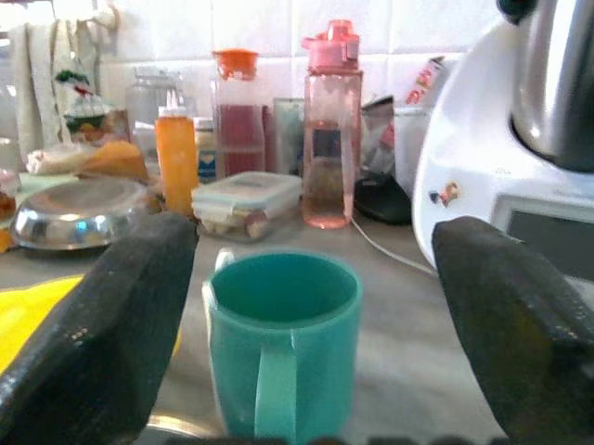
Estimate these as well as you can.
Taking depth into account, what's the distance between the lidded container near x=242, y=199 and the teal mug near x=283, y=337? Spell it out. Answer: three hundred twenty-seven millimetres
Which object has the greater depth, the lidded container near x=242, y=199 or the teal mug near x=283, y=337? Answer: the lidded container
which is deeper pixel x=345, y=335 or pixel x=53, y=91 Answer: pixel x=53, y=91
how far away is pixel x=148, y=87 from the camera in this shot
Spell it out. Answer: eight hundred forty-three millimetres
How do pixel x=281, y=124 and pixel x=518, y=120 compare, which is closer to the camera? Answer: pixel x=518, y=120
what depth is pixel x=186, y=222 at
Spell it out. Answer: ninety-two millimetres
camera to pixel x=293, y=224 distance pls
Spell it out. Answer: five hundred fifty-five millimetres
How far does pixel x=53, y=91 sit from pixel x=186, y=222? Spell it out. Answer: one thousand one hundred forty-one millimetres
